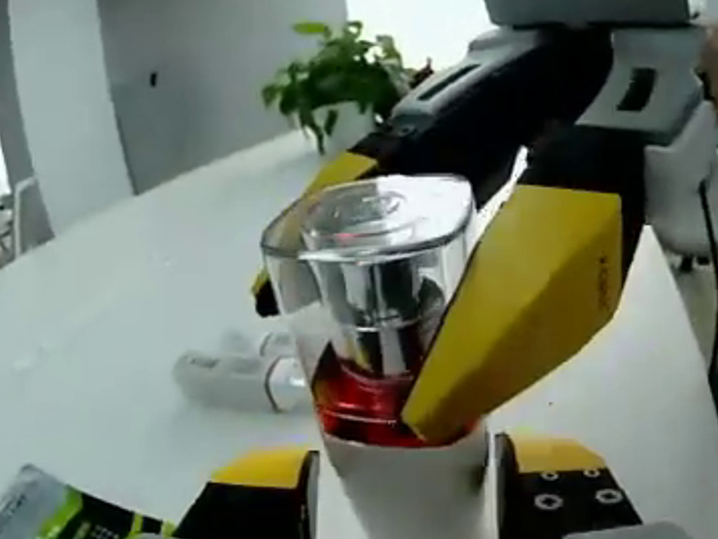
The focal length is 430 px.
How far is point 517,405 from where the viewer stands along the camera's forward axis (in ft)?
0.766

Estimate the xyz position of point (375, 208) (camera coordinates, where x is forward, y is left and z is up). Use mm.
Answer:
(81, -3, 12)

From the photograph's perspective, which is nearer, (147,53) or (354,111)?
(354,111)

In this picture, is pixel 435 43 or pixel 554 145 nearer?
pixel 554 145

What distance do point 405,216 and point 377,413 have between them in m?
0.039

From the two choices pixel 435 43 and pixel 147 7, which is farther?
pixel 147 7

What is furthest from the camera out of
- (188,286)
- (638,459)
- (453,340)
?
(188,286)

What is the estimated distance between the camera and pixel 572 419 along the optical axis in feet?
0.696

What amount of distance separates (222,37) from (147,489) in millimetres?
3079

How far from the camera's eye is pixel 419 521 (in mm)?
99

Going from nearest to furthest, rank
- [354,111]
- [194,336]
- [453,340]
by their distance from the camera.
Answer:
[453,340]
[194,336]
[354,111]

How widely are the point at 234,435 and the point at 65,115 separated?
9.446ft

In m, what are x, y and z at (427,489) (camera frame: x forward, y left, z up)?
(0.092, -0.015, -0.053)

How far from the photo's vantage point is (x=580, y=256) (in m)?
0.062

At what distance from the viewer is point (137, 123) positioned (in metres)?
3.126

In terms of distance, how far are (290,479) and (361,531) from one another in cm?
12.0

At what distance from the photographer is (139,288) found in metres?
0.491

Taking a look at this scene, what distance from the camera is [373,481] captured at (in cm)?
9.2

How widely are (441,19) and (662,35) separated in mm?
2460

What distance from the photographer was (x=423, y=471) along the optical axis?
0.088 m

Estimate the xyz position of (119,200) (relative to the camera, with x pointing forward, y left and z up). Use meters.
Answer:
(2.677, 1.719, 0.462)

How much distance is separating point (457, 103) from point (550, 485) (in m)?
0.105

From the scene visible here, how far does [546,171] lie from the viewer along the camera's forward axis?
0.074 metres
